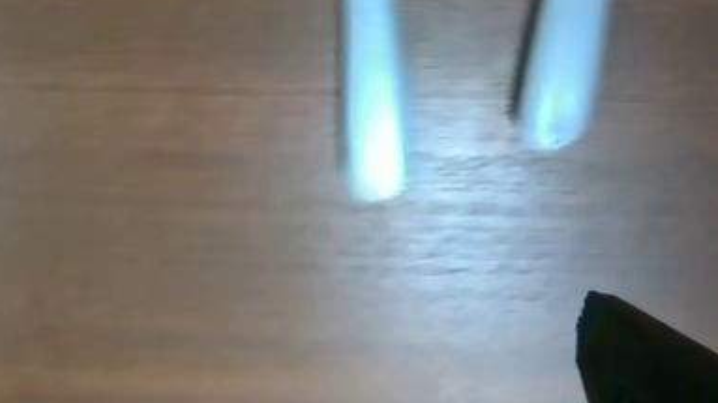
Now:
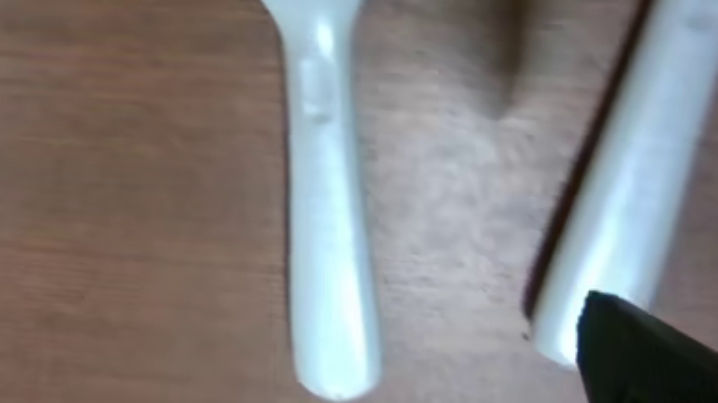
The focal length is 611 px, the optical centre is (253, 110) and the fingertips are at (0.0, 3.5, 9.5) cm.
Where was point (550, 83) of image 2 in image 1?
out of view
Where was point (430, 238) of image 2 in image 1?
[442, 57]
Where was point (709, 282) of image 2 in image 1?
[633, 75]
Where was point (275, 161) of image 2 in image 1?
out of view
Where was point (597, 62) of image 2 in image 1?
out of view
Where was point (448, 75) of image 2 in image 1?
out of view
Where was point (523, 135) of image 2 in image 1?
out of view
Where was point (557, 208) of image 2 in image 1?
[527, 24]
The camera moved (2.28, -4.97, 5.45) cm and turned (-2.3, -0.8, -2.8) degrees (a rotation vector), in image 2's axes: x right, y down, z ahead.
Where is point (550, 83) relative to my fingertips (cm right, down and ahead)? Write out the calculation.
Same point in image 1: out of view, so can't triangulate
Depth ≈ 10.9 cm
Right of the camera = (x - centre x) * depth / focal length = (550 - 253) * 10.9 / 611 = 5.3 cm
Down from the camera = (y - centre y) * depth / focal length = (83 - 110) * 10.9 / 611 = -0.5 cm
Offset = (right, down, depth) - fingertips = (5.3, -0.5, 10.9) - (0.0, 3.5, 9.5) = (5.3, -4.0, 1.4) cm
Between the fingers? no
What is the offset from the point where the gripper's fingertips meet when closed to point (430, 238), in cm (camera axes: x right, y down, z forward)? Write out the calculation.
Same point in image 1: (442, 57)
Lens distortion: small
Corrected for the turn = (442, 57) rotated by (2.3, 0.8, 2.8) degrees = (455, 42)
Disparity in y = 42 - 238 = -196 px
Pixels from centre = 42 - 110 = -68 px
Depth = (focal length * move down - pixels from centre * move ahead) / disparity = (611 * (-4.97) - (-68) * 5.45) / (-196) = (-3036.67 - (-370.6)) / (-196) = -2666.07 / (-196) = 13.6 cm
Right of the camera = (x - centre x) * depth / focal length = (430 - 253) * 13.6 / 611 = 3.9 cm
Down from the camera = (y - centre y) * depth / focal length = (238 - 110) * 13.6 / 611 = 2.8 cm
Offset = (right, down, depth) - fingertips = (3.9, 2.8, 13.6) - (0.0, 3.5, 9.5) = (3.9, -0.7, 4.1) cm
Between the fingers? no
